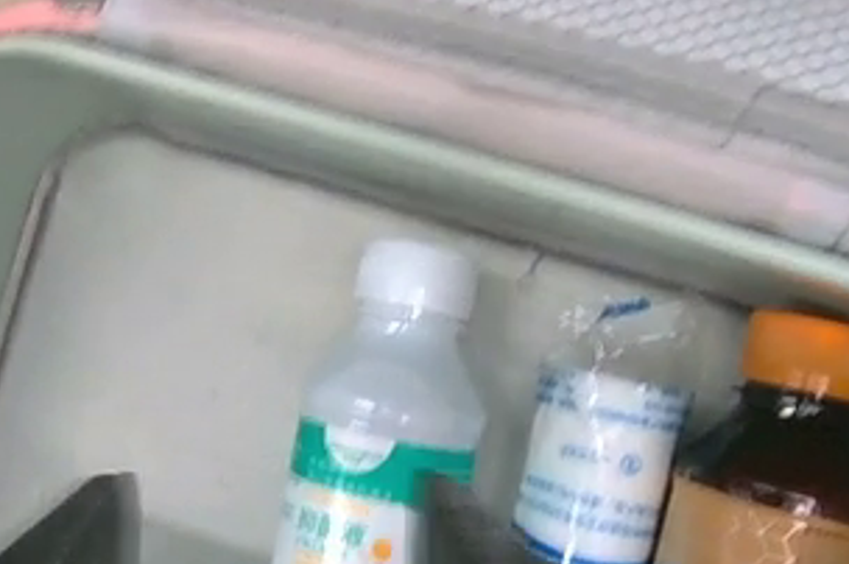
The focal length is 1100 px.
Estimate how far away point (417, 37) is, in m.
0.22
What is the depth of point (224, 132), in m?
0.28
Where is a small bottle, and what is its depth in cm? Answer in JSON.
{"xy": [774, 515], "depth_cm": 23.1}
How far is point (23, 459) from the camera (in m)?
0.32
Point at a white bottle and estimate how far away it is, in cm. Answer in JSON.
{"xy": [389, 417], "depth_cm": 25.2}
